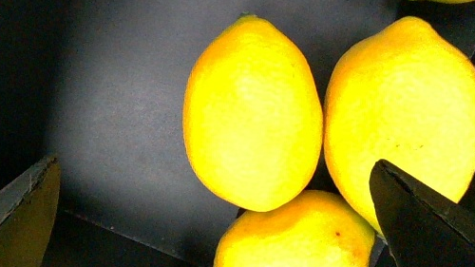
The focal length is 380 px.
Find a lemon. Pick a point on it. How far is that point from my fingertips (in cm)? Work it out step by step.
Where the fingertips would meet: pixel (213, 171), depth ~ 10.0 cm
Lemon: pixel (252, 104), depth ~ 14.8 cm
Ahead = object depth - fingertip depth = 14.8 - 10.0 = 4.8 cm
Right of the fingertips ~ 1.9 cm
Down from the fingertips ~ -1.5 cm
Distance = sqrt(ahead**2 + right**2 + down**2) = sqrt(4.8**2 + 1.9**2 + (-1.5)**2) = 5.4 cm
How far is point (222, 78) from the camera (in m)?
0.15
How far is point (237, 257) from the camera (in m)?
0.18
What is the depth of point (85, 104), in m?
0.23
